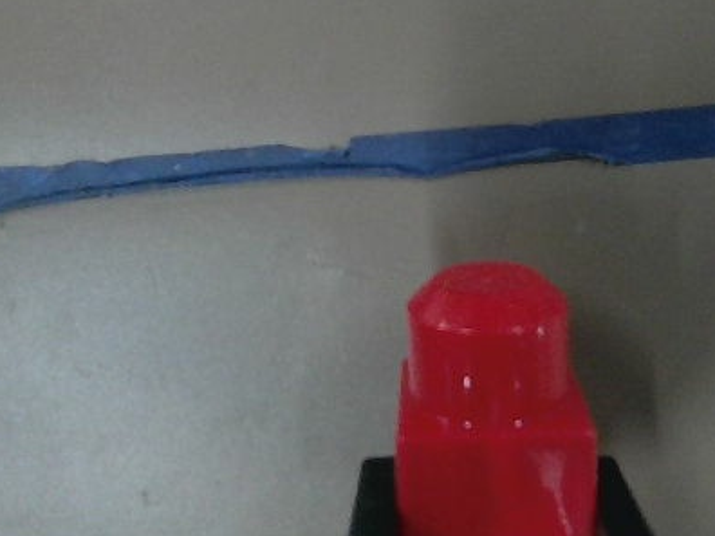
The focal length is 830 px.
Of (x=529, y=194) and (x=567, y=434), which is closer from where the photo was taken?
(x=567, y=434)

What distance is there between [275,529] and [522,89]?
0.104 metres

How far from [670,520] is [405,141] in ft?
0.315

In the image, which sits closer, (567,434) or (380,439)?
(567,434)

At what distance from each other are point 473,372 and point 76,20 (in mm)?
96

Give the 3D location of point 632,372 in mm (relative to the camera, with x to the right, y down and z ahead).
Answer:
(55, 21, 165)

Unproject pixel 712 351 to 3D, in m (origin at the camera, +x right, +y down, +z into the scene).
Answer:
(0.070, 0.017, 0.162)

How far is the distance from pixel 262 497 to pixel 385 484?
1.61 inches

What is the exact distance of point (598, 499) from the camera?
14.0cm

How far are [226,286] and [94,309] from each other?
2.7 cm

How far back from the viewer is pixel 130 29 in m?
0.154

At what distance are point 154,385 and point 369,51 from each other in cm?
8.0

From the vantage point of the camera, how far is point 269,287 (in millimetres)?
166

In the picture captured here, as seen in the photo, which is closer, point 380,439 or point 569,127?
point 569,127

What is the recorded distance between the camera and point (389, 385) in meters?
0.170

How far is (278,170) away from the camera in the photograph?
160 millimetres

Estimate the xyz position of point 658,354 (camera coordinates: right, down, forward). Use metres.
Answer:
(0.060, 0.017, 0.163)

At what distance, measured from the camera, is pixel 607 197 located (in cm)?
15.5

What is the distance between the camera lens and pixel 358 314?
166 millimetres

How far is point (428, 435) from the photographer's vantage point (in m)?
0.135

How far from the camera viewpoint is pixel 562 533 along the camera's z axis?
0.133 m

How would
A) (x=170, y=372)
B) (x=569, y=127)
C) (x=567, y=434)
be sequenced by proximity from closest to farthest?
(x=567, y=434) → (x=569, y=127) → (x=170, y=372)

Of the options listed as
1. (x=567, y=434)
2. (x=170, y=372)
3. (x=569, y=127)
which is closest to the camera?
(x=567, y=434)
